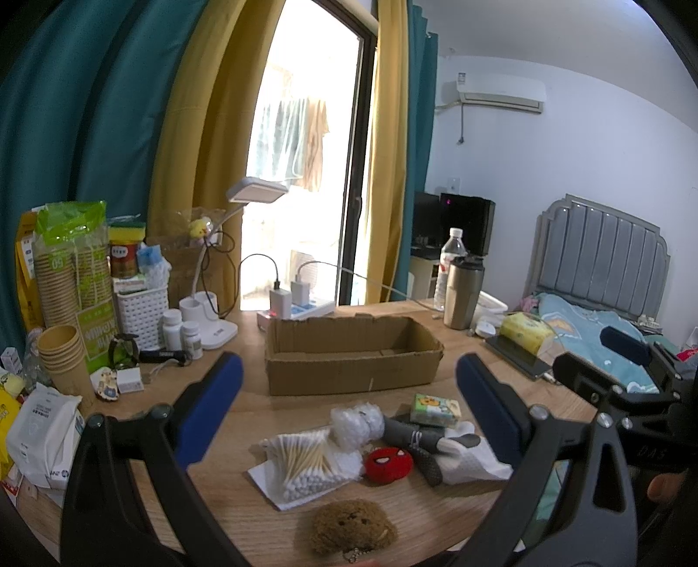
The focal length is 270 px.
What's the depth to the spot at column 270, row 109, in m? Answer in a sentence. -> The range from the camera to the spot at column 270, row 109 is 1.60 m.
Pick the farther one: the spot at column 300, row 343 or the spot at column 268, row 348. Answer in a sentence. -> When the spot at column 300, row 343 and the spot at column 268, row 348 are compared by camera distance, the farther is the spot at column 300, row 343.
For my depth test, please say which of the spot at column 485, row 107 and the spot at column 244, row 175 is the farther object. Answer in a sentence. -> Of the spot at column 485, row 107 and the spot at column 244, row 175, the one sitting further away is the spot at column 485, row 107.
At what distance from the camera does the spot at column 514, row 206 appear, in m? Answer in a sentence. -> Along the camera's viewing axis, the spot at column 514, row 206 is 1.89 m out.
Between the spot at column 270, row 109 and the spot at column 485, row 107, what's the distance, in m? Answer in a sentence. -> The 3D distance between the spot at column 270, row 109 and the spot at column 485, row 107 comes to 1.85 m.
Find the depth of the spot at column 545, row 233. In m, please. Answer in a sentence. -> The distance from the camera to the spot at column 545, row 233 is 1.74 m.
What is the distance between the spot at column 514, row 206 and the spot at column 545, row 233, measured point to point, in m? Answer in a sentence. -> The spot at column 545, row 233 lies at a distance from the spot at column 514, row 206 of about 0.36 m.
